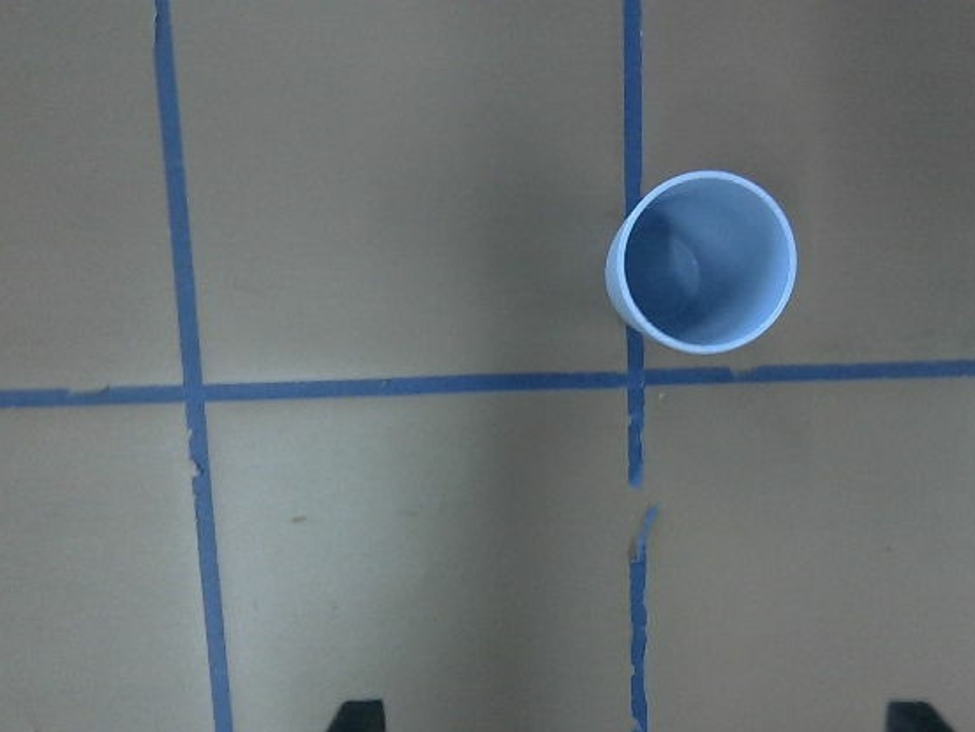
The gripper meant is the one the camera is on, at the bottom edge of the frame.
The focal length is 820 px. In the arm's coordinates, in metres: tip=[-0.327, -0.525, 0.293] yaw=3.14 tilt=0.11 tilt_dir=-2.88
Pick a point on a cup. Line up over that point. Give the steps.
Cup: pixel (699, 274)
Going straight down, the gripper lands at: (534, 482)
Gap right in the image ~ 0.096 m
Gap up in the image ~ 0.115 m
Image right, in the arm's axes = (cos(yaw), sin(yaw)) = (cos(3.14), sin(3.14)) = (-1.000, 0.002)
Image up, in the arm's axes = (-sin(yaw), cos(yaw)) = (-0.002, -1.000)
Move = gap right * image right + gap up * image up = 0.096 * (-1.000, 0.002) + 0.115 * (-0.002, -1.000) = (-0.096, -0.115) m
New position = tip + move = (-0.327, -0.525) + (-0.096, -0.115) = (-0.423, -0.640) m
Length of the move = sqrt((-0.096)**2 + (-0.115)**2) = 0.150 m
Lined up before moving (within 0.02 m)? 0.150 >= 0.02, so no
